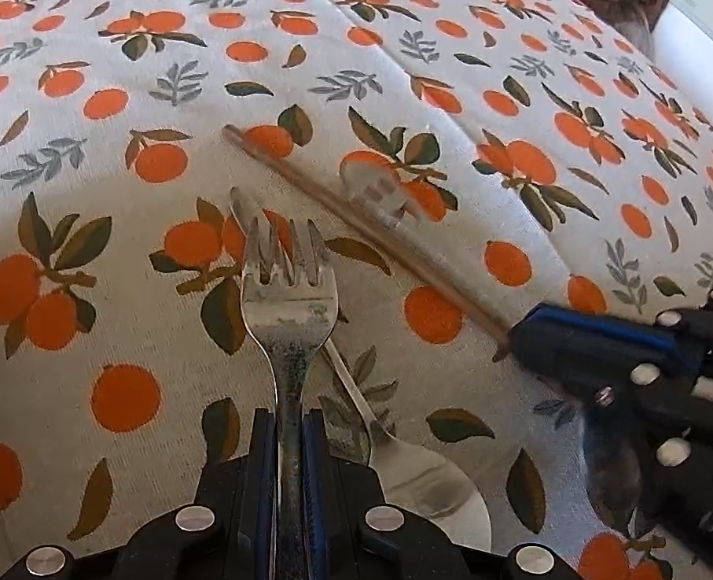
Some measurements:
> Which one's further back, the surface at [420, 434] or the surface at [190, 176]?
the surface at [190, 176]
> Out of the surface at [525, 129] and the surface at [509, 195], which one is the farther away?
the surface at [525, 129]
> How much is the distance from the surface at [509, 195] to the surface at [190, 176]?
5.2 in
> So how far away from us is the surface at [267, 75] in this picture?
8.3 in
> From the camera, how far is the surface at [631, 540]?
5.2 in
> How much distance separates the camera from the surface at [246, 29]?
9.1 in
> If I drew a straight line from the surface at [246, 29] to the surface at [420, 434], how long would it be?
8.6 in
